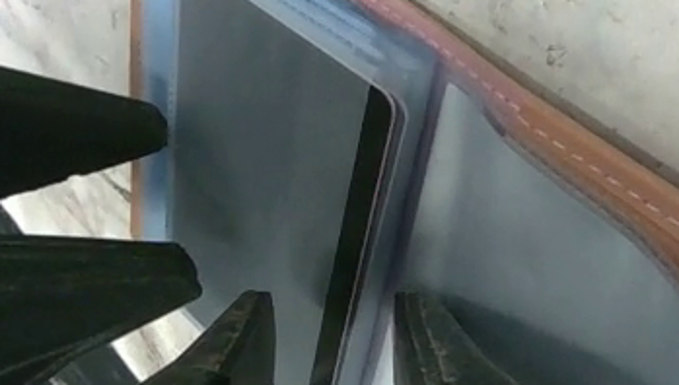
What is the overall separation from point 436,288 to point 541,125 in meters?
0.039

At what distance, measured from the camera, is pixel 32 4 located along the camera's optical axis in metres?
0.254

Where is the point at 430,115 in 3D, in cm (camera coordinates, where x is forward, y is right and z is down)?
(13.4, 1.5, -1.2)

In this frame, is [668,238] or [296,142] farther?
[296,142]

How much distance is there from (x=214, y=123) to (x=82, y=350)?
52 mm

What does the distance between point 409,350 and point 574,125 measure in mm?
39

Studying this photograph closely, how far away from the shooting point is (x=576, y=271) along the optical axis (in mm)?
120

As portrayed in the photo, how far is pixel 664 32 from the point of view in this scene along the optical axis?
10.0cm

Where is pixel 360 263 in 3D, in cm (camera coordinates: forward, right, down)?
(15.5, 0.4, 1.3)

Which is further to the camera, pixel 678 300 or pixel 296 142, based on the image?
pixel 296 142

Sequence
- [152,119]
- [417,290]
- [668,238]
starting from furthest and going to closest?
[152,119], [417,290], [668,238]

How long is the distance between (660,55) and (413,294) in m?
0.058

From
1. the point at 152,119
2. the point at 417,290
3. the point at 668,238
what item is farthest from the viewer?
the point at 152,119

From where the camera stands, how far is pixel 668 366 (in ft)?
0.368

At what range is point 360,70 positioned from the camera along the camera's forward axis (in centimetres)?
14.0

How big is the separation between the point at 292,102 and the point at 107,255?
0.140 ft

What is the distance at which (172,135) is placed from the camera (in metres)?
0.191

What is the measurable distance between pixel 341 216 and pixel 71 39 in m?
0.123

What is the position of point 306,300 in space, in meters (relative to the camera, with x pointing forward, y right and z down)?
(0.171, -0.006, 0.022)

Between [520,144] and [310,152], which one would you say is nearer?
[520,144]

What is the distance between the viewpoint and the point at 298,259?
0.168m

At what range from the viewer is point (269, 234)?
17.4 centimetres

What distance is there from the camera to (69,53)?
24.4 cm
